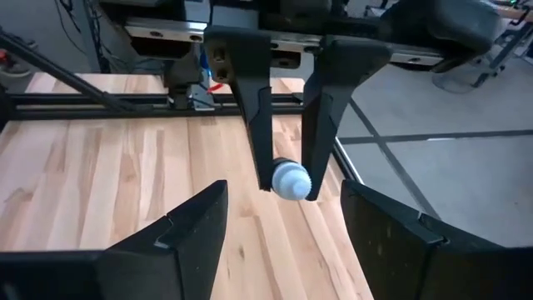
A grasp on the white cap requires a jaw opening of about 1.7 cm.
